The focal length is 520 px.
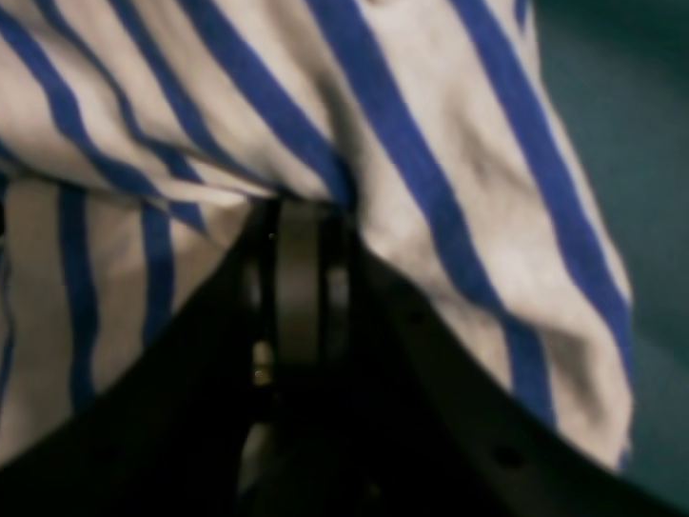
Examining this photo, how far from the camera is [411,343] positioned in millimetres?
76

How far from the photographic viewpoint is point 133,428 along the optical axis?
0.193ft

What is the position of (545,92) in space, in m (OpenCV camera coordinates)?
(0.038, -0.032, 0.103)

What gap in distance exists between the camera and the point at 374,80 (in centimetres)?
10.1

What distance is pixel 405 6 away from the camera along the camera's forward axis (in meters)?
0.099

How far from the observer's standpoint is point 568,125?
4.10 inches

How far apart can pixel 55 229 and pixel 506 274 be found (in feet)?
0.352

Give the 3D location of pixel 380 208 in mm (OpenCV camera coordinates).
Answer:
(7, -10, 104)

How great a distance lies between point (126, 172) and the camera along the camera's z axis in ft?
0.377

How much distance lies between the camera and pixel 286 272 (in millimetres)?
94

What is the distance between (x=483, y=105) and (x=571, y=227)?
28 millimetres

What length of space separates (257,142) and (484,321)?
0.058 meters

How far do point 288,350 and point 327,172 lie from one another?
0.038m

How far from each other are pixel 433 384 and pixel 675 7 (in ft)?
0.284

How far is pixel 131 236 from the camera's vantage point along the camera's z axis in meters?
0.123

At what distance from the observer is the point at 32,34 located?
0.368 feet

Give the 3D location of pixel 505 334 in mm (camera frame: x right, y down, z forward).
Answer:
(31, 15, 105)

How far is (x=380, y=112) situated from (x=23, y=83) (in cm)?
8.1
